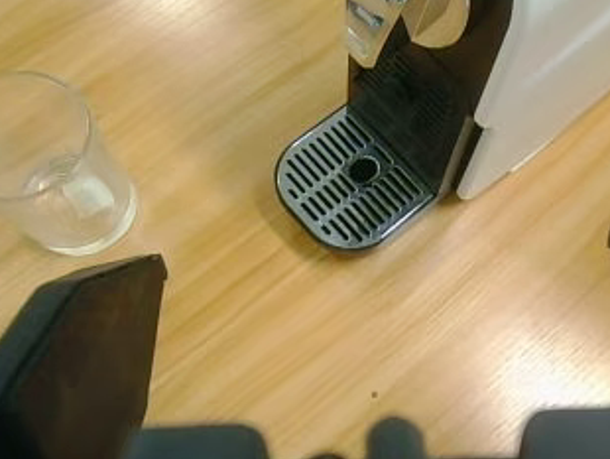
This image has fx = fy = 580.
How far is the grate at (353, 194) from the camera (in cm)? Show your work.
Physical size ≈ 8.2 cm
Opposite edges: (299, 140), (392, 233)
Apparent size = √((392 − 299)² + (233 − 140)²) = 132 px
Depth = focal length × physical size ÷ apparent size = 580 × 8.2 ÷ 132 = 36.0 cm
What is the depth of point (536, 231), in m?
0.387
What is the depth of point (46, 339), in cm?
8.2
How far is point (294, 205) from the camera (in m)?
0.348
